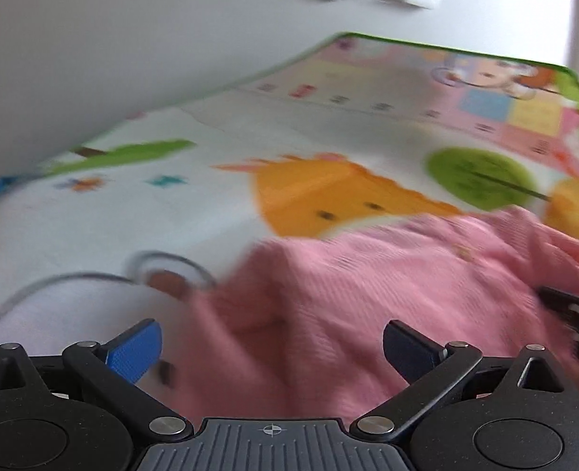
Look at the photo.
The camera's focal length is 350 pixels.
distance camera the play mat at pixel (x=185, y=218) about 30.0 centimetres
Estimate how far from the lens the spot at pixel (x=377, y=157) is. about 48.2 centimetres
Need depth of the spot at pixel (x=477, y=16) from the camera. about 93.4 centimetres
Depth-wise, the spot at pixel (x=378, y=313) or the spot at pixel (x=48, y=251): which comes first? the spot at pixel (x=378, y=313)
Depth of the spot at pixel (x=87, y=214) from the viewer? about 29.3 centimetres
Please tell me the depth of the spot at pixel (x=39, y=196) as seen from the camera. about 32.0 centimetres
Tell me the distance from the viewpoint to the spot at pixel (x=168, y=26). about 69.5 centimetres
